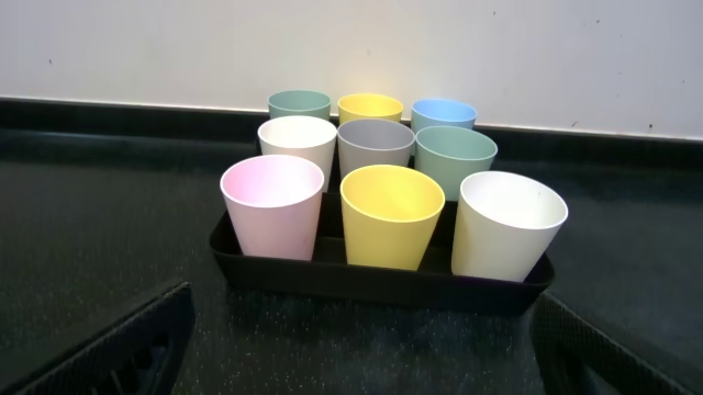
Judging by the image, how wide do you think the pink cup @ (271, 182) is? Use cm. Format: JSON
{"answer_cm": 6.7}
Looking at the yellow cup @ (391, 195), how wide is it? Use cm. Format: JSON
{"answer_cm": 6.8}
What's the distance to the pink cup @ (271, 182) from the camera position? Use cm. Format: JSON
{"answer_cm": 30.1}
